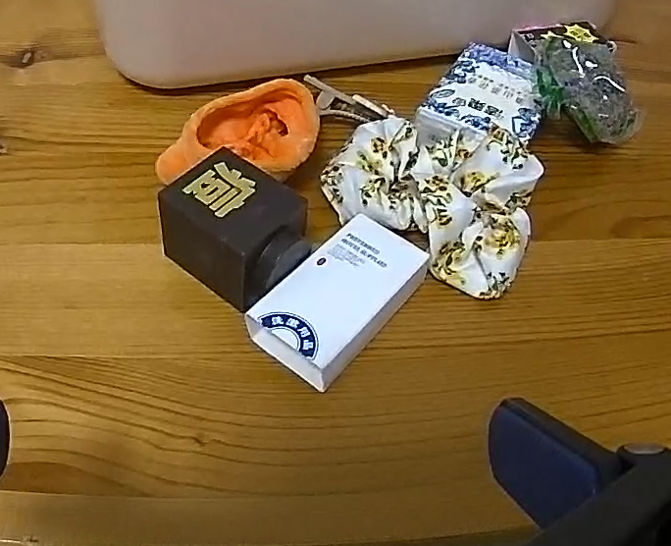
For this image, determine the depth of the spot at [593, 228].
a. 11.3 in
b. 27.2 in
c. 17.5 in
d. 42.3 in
a. 11.3 in
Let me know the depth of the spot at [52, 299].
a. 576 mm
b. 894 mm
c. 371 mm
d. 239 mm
d. 239 mm
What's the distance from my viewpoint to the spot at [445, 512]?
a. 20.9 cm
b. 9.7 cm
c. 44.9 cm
a. 20.9 cm
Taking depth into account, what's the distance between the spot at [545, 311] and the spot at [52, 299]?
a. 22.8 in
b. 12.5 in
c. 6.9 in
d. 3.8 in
c. 6.9 in
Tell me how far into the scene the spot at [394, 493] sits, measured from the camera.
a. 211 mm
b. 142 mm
a. 211 mm
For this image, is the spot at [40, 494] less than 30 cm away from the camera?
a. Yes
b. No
a. Yes
